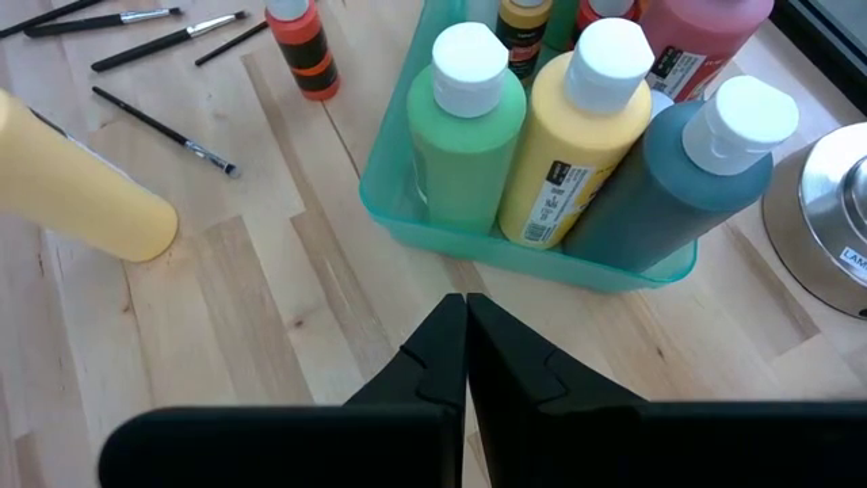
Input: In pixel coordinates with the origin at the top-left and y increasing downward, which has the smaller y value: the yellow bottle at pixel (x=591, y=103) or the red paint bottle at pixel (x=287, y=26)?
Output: the red paint bottle
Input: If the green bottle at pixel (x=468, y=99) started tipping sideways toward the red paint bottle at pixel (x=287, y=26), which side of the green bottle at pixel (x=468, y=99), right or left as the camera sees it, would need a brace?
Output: left
